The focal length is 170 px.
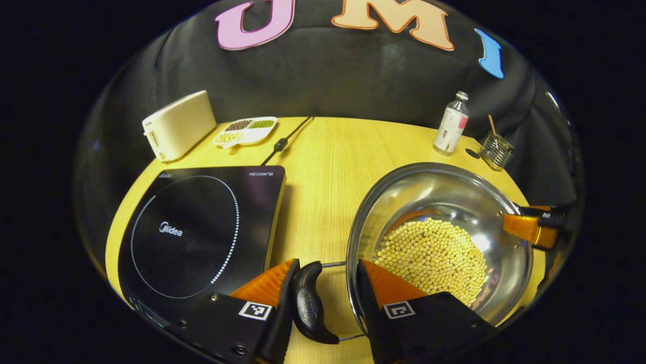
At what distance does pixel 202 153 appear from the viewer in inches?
14.03

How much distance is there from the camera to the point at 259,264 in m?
0.127

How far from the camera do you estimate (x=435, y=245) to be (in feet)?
0.570

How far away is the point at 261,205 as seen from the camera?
0.582ft

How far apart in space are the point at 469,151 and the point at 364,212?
1.757ft

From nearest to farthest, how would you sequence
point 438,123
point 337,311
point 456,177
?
point 337,311 < point 456,177 < point 438,123

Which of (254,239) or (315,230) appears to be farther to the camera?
(315,230)

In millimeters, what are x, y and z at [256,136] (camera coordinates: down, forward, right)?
(-127, 380, -161)

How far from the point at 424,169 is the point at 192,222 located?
29.1cm

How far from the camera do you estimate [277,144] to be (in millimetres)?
312

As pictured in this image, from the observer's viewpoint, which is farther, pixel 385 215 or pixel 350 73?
pixel 350 73

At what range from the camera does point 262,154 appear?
1.121ft

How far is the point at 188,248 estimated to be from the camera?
129 millimetres

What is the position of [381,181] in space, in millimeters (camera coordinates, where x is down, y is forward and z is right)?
(-1, 167, 59)

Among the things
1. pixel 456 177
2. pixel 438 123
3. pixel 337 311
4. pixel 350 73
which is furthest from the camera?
pixel 438 123

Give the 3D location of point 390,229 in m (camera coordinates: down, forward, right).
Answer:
(0.067, 0.192, 0.084)

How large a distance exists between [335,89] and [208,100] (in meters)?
0.406

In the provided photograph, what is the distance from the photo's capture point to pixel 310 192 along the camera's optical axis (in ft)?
0.849

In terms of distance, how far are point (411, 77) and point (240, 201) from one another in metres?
0.535

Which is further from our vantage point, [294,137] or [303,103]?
[303,103]

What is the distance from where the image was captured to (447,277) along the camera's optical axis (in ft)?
0.451

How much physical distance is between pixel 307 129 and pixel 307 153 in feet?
0.408

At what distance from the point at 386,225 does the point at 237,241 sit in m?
0.167
